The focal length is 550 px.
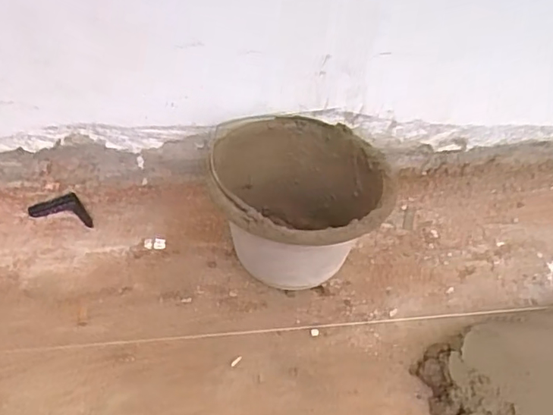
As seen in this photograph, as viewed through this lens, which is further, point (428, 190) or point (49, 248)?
point (428, 190)

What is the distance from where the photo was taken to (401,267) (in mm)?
887

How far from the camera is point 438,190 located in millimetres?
1056

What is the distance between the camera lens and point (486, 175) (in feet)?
3.595

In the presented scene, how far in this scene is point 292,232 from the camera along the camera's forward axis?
26.21 inches

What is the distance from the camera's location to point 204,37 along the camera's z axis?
0.827 m

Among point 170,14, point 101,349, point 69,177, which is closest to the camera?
point 101,349

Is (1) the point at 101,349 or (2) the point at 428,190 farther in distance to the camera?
(2) the point at 428,190

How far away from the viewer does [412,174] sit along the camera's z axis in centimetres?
108.0

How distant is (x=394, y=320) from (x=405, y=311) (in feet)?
0.170

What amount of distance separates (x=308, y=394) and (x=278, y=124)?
0.401 metres

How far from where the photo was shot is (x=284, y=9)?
0.803 meters

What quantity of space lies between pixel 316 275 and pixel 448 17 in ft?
1.542

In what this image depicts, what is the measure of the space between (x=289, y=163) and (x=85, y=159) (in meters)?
0.365

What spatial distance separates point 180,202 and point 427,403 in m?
0.545

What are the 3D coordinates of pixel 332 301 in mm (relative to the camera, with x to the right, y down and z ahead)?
(83, 139, 812)

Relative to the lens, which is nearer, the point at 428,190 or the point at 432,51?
the point at 432,51

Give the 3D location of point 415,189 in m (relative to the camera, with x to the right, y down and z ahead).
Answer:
(0.268, -0.035, 1.061)

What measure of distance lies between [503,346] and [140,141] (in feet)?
2.130

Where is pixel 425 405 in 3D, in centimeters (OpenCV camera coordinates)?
(18.7, 24.9, 69.0)

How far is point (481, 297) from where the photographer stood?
33.13 inches

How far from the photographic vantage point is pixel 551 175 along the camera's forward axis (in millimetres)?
1113

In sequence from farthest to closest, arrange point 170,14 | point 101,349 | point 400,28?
point 400,28, point 170,14, point 101,349
